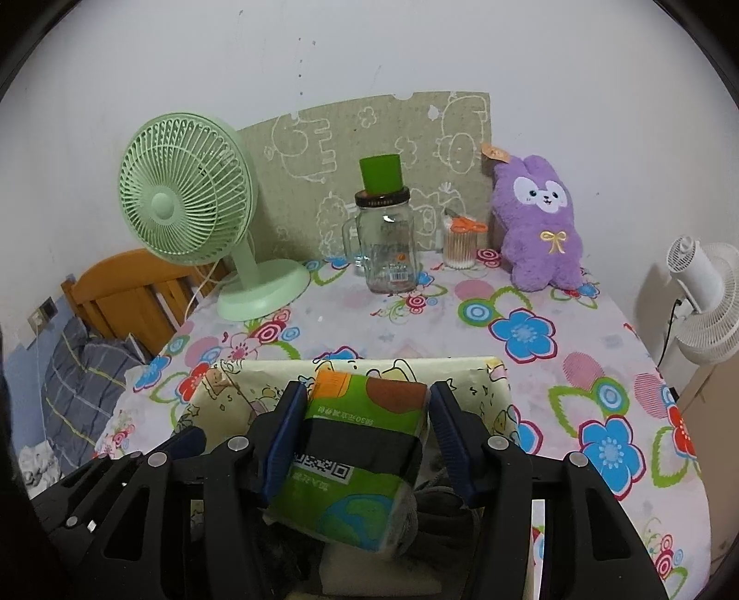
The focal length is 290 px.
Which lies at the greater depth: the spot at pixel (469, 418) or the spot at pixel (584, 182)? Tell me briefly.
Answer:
The spot at pixel (584, 182) is deeper.
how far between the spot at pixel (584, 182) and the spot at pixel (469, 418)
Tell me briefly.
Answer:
They're about 53.1cm apart.
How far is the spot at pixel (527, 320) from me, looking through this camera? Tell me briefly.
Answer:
It's about 30.6cm away.
